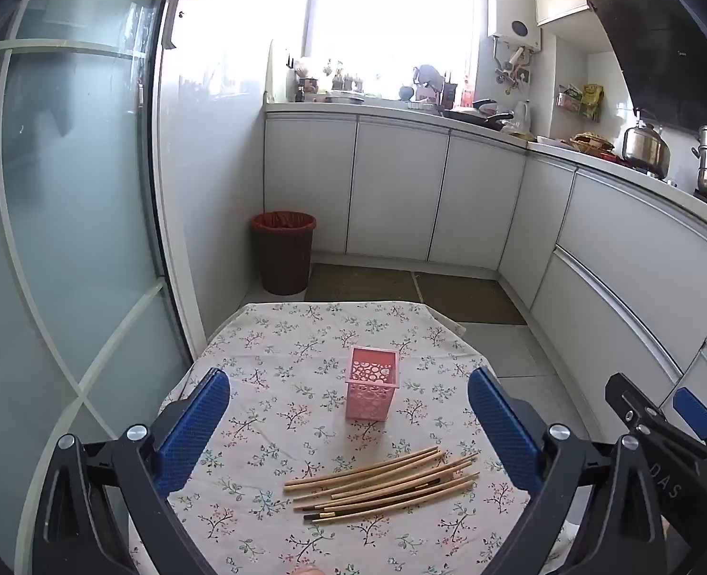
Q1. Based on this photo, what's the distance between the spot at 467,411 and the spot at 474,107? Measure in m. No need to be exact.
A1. 1.5 meters

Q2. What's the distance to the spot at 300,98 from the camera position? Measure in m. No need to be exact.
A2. 1.4 meters

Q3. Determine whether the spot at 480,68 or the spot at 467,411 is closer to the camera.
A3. the spot at 467,411

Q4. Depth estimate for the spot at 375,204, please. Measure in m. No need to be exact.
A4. 1.3 meters

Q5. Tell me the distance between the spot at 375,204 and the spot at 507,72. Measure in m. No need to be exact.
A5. 1.3 meters

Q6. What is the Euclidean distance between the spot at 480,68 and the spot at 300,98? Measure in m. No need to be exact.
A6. 1.1 meters

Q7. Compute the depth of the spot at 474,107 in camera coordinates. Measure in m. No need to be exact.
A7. 1.3 meters

